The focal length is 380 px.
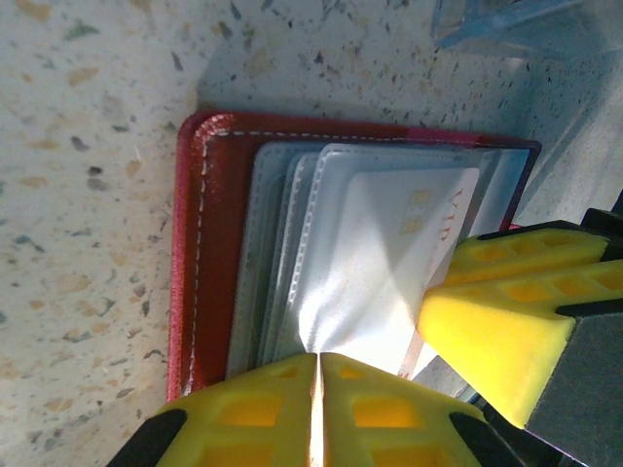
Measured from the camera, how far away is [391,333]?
11.6 centimetres

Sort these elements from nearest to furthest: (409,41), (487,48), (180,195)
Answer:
(180,195), (409,41), (487,48)

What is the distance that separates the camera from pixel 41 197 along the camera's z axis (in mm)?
49

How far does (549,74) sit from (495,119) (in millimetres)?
42

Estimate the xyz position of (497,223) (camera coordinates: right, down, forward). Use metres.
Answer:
(0.078, -0.004, 0.157)

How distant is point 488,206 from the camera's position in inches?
5.59

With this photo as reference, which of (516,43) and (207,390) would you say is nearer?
(207,390)

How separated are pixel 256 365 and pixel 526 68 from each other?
5.27 inches

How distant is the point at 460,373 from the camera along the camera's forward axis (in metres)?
0.11

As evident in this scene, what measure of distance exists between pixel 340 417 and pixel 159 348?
1.44 inches

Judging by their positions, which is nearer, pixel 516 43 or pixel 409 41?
pixel 409 41

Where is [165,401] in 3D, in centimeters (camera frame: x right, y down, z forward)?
(-3.1, 3.6, 8.0)

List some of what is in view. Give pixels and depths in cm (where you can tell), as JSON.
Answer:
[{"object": "pale credit card", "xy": [389, 243], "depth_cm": 9.4}, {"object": "clear plastic rectangle", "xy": [506, 19]}, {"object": "card holder", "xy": [209, 243], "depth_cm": 6.5}]

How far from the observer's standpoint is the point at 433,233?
0.11 metres

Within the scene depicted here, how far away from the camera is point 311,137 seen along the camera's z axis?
0.07m

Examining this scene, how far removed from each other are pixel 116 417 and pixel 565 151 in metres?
0.25

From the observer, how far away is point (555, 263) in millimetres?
120

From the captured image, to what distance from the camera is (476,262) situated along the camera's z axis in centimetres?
12.9
